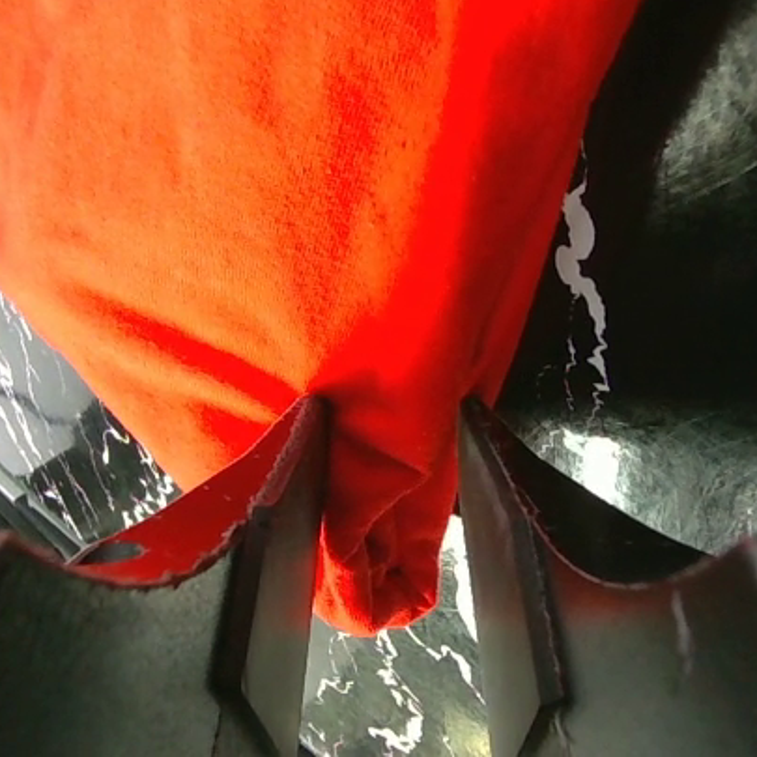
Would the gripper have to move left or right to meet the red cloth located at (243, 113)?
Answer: left
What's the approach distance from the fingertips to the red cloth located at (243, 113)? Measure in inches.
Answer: about 0.8 inches
